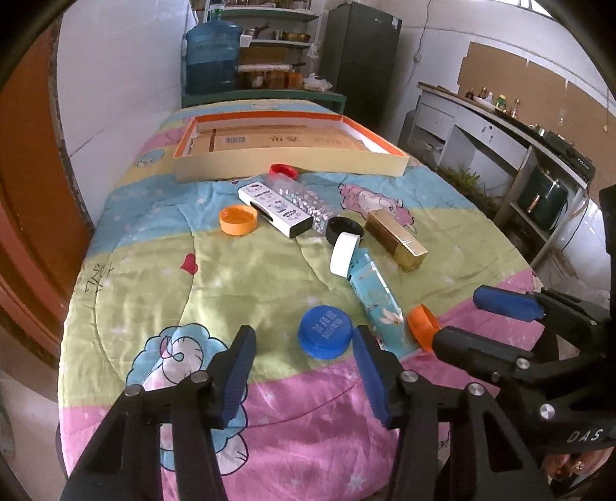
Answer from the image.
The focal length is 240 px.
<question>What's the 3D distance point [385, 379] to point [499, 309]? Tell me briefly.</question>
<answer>About 12.4 cm.</answer>
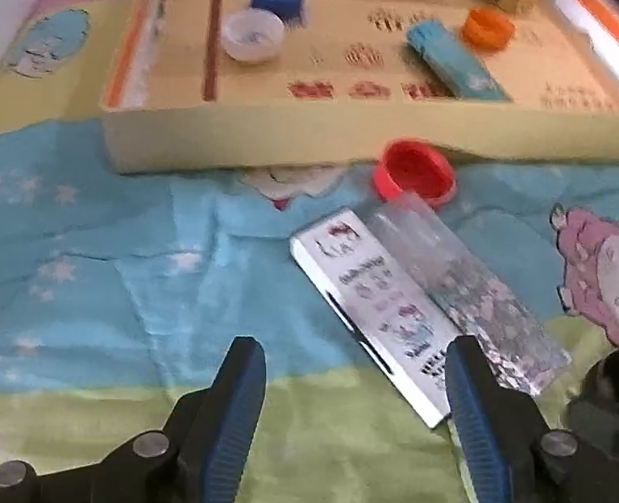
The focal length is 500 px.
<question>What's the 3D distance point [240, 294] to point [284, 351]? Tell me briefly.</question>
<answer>About 2.4 cm.</answer>
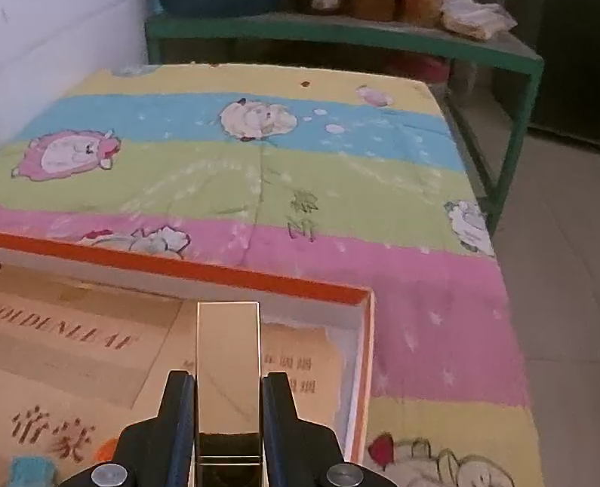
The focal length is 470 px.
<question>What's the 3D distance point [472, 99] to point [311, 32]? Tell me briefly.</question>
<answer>About 147.4 cm.</answer>
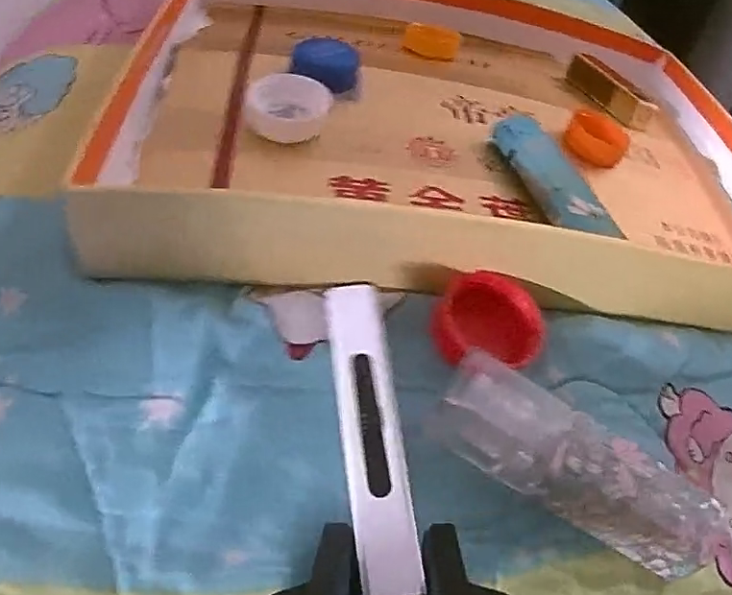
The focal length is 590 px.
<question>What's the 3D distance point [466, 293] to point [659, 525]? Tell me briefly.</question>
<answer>About 8.1 cm.</answer>
